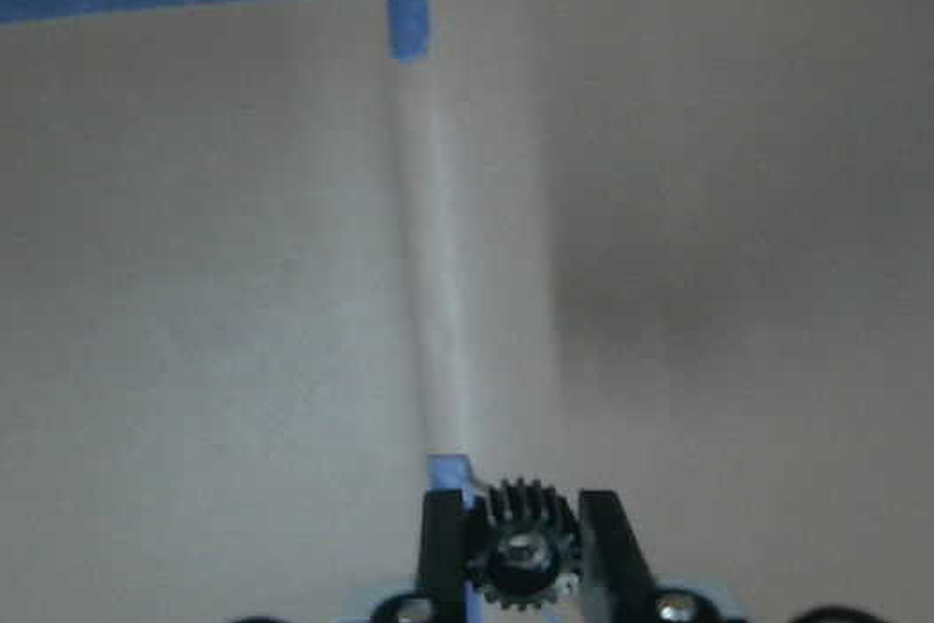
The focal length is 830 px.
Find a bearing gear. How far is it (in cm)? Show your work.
Position in the image: (524, 556)
Endpoints: (524, 482), (524, 609)
Span in pixels = 609 - 482 = 127 px
Real span ≈ 2.1 cm
Distance from the camera = focal length · real span / span in pixels = 830 · 2.1 / 127 = 13.7 cm
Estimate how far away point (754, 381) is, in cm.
20.6
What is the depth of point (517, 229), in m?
0.204
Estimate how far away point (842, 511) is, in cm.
21.0
